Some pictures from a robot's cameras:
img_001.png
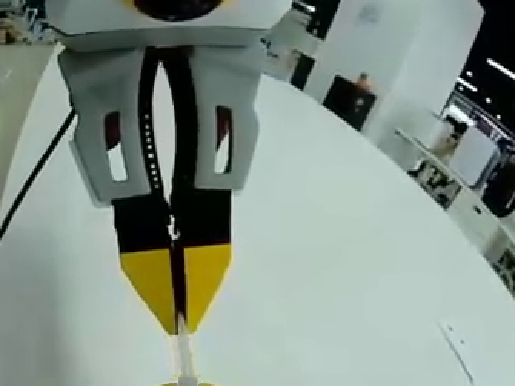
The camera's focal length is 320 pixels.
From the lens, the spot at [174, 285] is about 15 centimetres away.
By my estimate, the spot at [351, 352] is 31 centimetres from the camera.
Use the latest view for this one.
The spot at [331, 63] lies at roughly 294 centimetres from the camera.
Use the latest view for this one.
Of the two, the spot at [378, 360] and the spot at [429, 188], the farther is the spot at [429, 188].
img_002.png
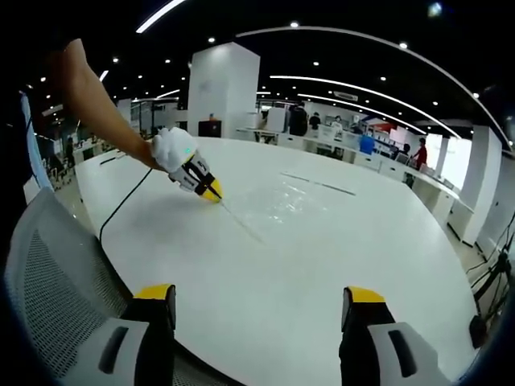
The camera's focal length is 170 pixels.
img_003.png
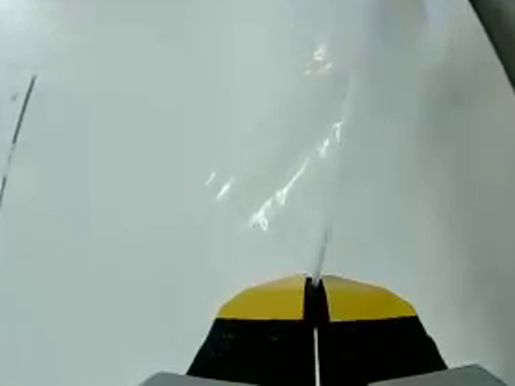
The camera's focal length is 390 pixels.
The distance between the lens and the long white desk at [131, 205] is 35 centimetres.
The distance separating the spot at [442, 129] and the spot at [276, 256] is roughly 15 centimetres.
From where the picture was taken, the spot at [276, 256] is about 28 centimetres away.
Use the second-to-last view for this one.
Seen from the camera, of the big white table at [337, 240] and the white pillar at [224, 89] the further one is the white pillar.
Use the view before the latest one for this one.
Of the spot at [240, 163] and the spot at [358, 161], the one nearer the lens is the spot at [240, 163].
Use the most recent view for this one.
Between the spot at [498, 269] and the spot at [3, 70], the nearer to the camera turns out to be the spot at [498, 269].
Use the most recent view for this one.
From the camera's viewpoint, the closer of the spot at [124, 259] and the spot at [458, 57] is the spot at [458, 57].
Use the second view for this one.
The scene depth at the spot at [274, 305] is 18 centimetres.
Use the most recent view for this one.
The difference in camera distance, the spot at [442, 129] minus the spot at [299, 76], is -7 centimetres.
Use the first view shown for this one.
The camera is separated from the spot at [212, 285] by 16 centimetres.
